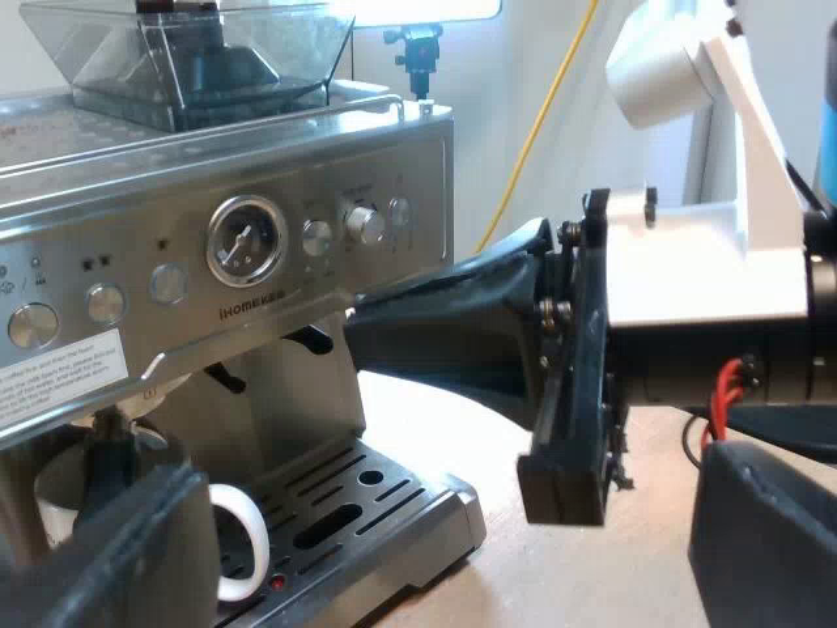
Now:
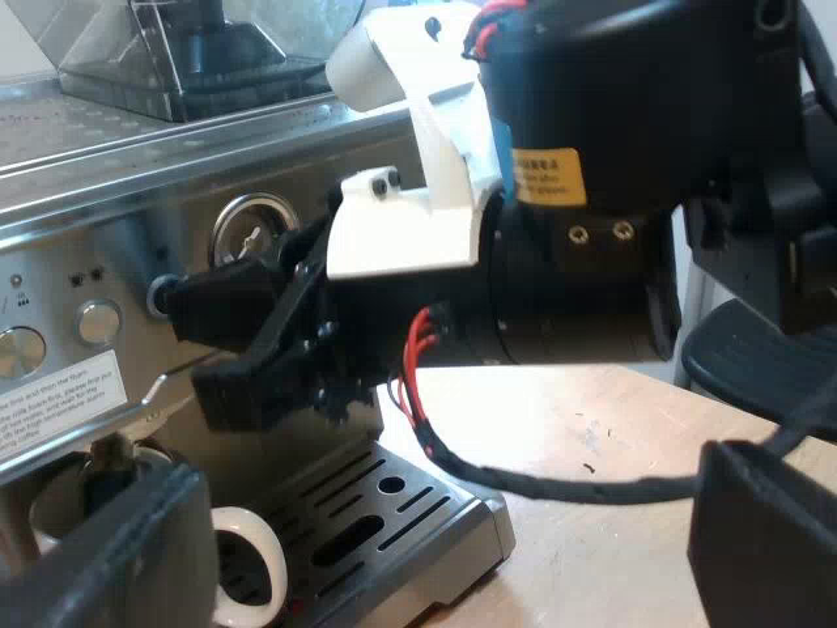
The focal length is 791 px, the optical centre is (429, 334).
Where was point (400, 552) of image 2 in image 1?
[376, 537]
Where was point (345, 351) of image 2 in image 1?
moved
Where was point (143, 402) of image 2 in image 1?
[142, 377]
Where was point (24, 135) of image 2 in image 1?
[41, 141]
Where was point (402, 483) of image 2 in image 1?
[381, 476]
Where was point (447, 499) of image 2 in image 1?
[422, 490]
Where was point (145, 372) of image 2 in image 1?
[146, 350]
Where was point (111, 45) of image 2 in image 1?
[121, 64]
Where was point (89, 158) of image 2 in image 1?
[99, 159]
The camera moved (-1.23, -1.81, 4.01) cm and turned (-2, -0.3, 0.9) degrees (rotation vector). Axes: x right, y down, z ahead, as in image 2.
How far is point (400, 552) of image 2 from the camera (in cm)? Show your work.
Same point in image 1: (376, 537)
Lens distortion: small
Corrected for the turn = (376, 537) rotated by (2, 0.3, -0.9) degrees = (384, 509)
Shift in y = 509 - 552 = -43 px
Pixels from centre = 509 - 334 = 175 px
Depth = (focal length × move down - pixels from centre × move ahead) / shift = (791 × (-1.81) - 175 × 4.01) / (-43) = (-1431.71 - 701.75) / (-43) = -2133.46 / (-43) = 49.6 cm
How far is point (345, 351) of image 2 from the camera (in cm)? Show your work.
Same point in image 1: it moved, so can't triangulate
Depth ≈ 25.8 cm
